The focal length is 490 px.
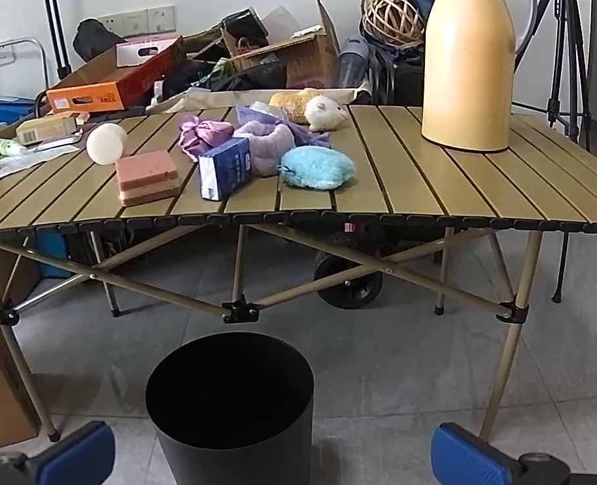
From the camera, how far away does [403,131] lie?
31.48 inches

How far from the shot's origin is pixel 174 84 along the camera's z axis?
44.51 inches

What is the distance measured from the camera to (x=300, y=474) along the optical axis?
602 millimetres

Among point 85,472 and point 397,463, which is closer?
point 85,472

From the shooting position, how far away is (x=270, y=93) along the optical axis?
1027 millimetres

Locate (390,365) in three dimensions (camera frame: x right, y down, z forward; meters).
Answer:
(0.200, 0.263, 1.016)

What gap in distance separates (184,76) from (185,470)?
2.978 ft

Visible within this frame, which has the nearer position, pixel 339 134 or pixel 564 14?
pixel 339 134

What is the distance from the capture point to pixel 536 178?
2.033 ft

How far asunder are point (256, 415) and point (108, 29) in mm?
1329

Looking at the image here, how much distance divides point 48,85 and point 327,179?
4.491ft

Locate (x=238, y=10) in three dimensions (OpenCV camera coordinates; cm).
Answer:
(-18.0, -74.6, 141.5)

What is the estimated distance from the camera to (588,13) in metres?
1.40

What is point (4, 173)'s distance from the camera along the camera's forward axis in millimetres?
749

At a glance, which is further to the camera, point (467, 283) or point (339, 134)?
point (467, 283)

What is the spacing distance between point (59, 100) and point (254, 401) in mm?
868

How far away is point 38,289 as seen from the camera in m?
1.34
